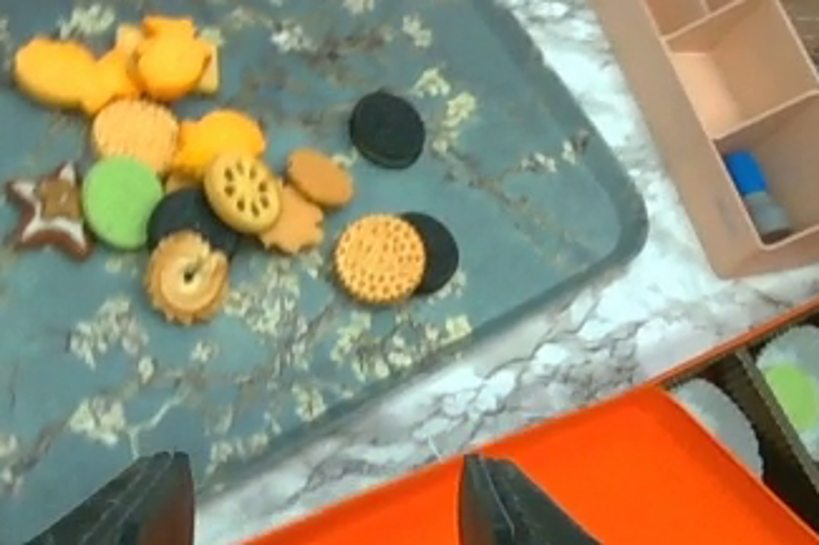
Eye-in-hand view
Q: Suppose the star at [51, 205] gets nudged to the right in the picture; would it end up more centred? Answer in JSON.
A: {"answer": "yes"}
Q: If this photo were printed and then turned round through a full circle, which side would the tray at [36, 374] be on, left or right? Answer in JSON.
A: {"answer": "left"}
